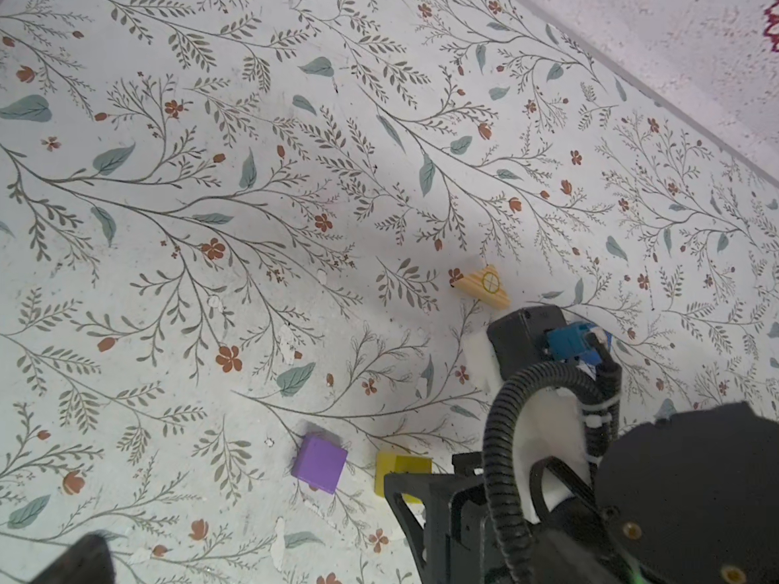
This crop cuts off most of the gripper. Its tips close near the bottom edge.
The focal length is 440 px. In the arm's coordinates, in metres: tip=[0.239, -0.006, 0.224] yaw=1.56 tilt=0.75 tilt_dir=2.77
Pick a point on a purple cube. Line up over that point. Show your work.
Purple cube: at (318, 462)
Spot straight below the gripper: (220, 461)
Offset right in the image ≈ 0.065 m
Offset up in the image ≈ -0.001 m
Image right, in the arm's axes = (cos(yaw), sin(yaw)) = (cos(1.56), sin(1.56)) = (0.011, 1.000)
Image up, in the arm's axes = (-sin(yaw), cos(yaw)) = (-1.000, 0.011)
Move = offset right * image right + offset up * image up = 0.065 * (0.011, 1.000) + (-0.001) * (-1.000, 0.011) = (0.002, 0.065) m
Goal = tip + move = (0.239, -0.006) + (0.002, 0.065) = (0.241, 0.059) m
Distance to move = sqrt(0.002^2 + 0.065^2) = 0.065 m
Lined up before moving (within 0.02 m)? 0.065 >= 0.02, so no
